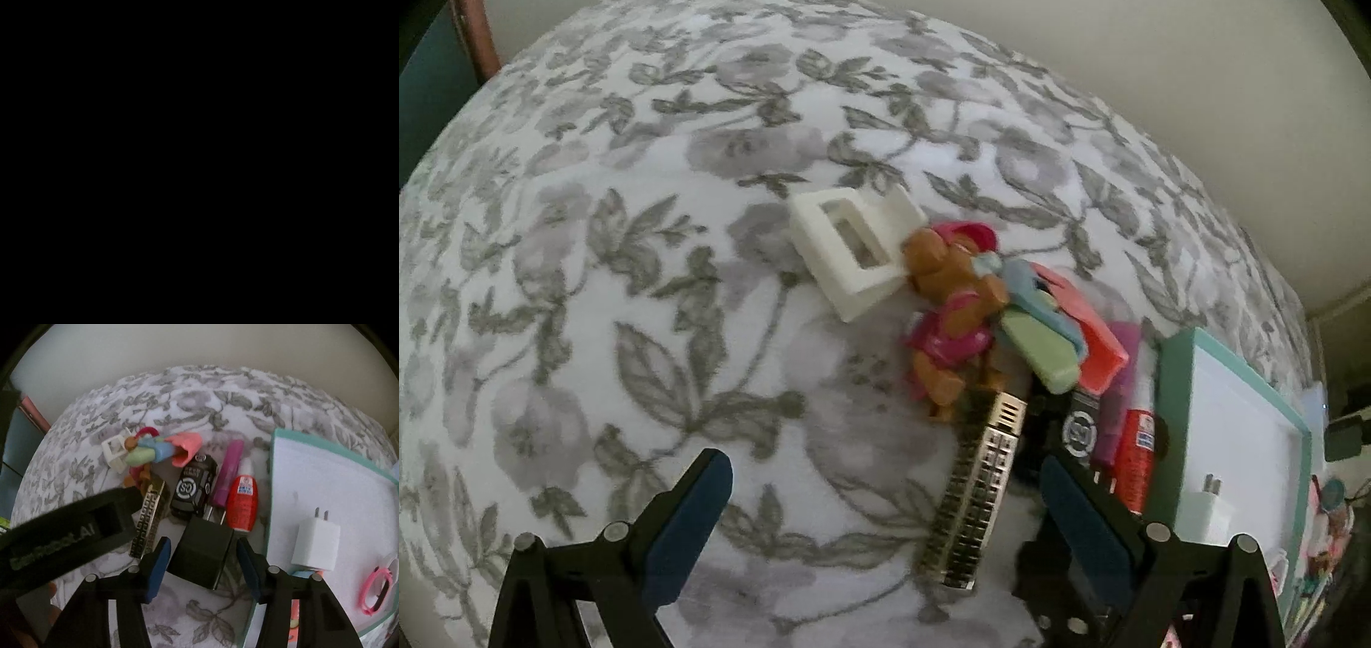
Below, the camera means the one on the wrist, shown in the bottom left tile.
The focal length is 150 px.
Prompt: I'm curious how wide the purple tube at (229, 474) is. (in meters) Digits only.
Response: 0.018

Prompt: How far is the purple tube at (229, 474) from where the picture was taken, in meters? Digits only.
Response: 0.148

